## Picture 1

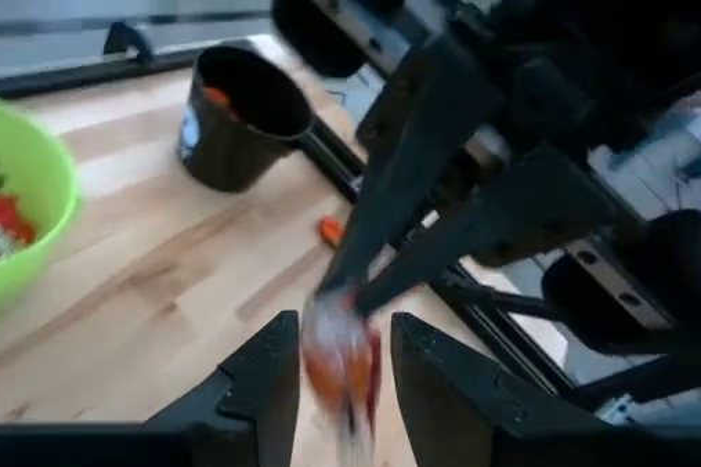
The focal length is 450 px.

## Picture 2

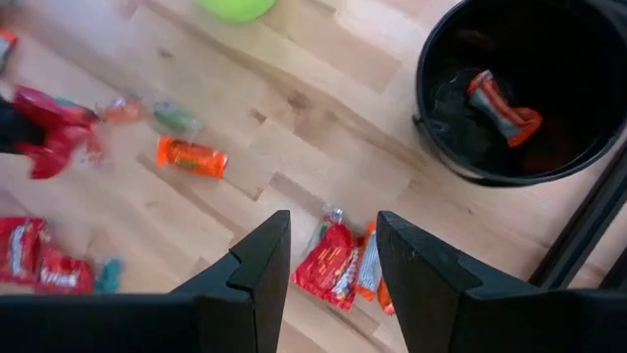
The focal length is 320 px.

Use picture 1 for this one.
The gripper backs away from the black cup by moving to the right.
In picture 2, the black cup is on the right.
